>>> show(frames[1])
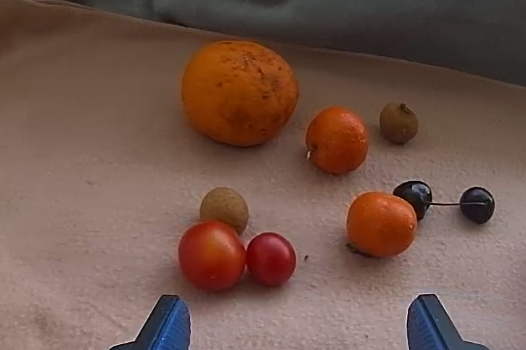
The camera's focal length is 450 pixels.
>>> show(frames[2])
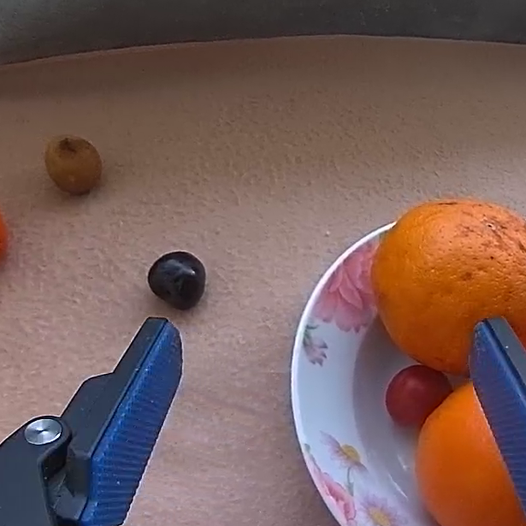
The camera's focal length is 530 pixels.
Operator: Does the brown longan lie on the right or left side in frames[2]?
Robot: left
